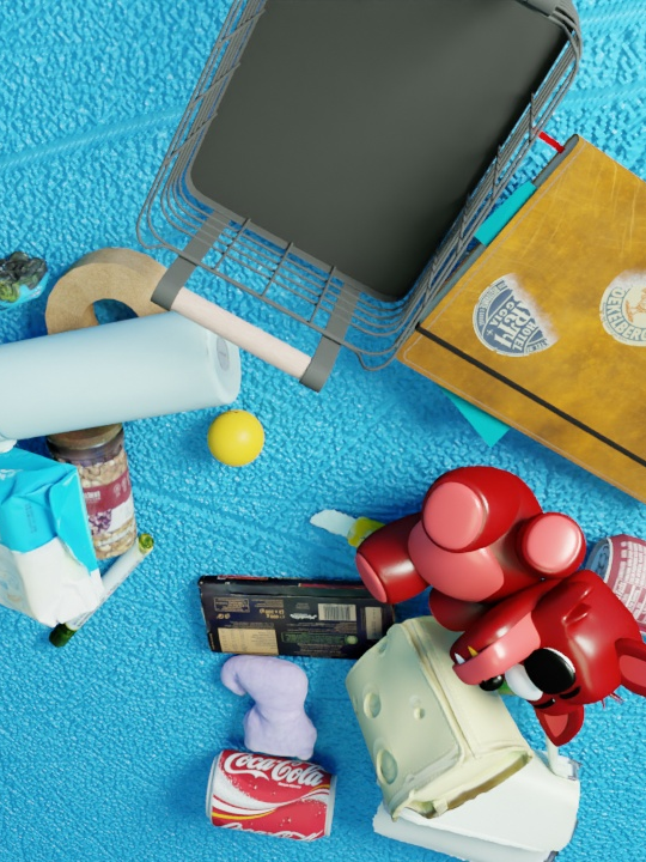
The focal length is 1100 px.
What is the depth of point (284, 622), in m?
0.852
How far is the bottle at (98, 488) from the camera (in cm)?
80.7
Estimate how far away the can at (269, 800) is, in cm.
93.8
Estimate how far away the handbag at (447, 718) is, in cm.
81.0
